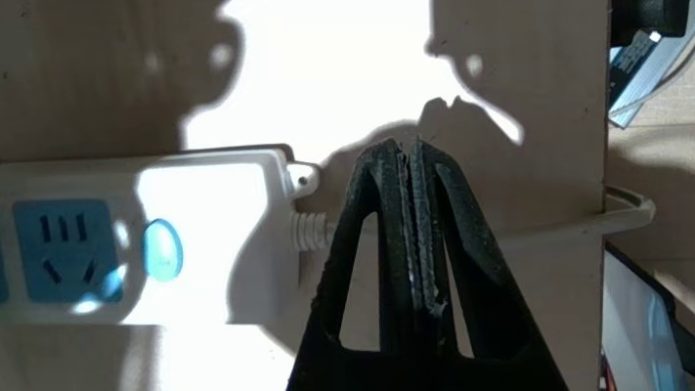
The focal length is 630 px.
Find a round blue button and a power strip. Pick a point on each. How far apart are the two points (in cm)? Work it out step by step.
Round blue button: at (160, 240), depth ≈ 20.5 cm
Power strip: at (116, 240), depth ≈ 20.7 cm
Offset across the image ≈ 1.5 cm
Depth offset = 20.7 - 20.5 = 0.2 cm
Total distance = √(offset across the image² + depth offset²) = √(1.5² + 0.2²) = 1.5 cm
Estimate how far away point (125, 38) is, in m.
0.239
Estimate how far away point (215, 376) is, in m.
0.258
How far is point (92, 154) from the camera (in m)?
0.254
